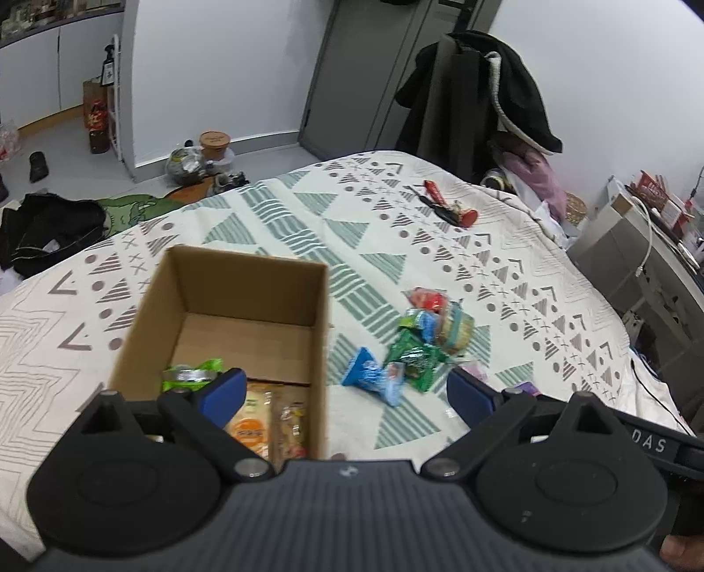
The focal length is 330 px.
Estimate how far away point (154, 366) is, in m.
0.251
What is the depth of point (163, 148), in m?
1.159
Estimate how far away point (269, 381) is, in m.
0.299
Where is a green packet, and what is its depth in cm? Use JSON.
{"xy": [421, 358], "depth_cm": 34.1}
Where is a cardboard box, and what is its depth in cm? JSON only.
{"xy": [255, 312], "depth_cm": 33.3}
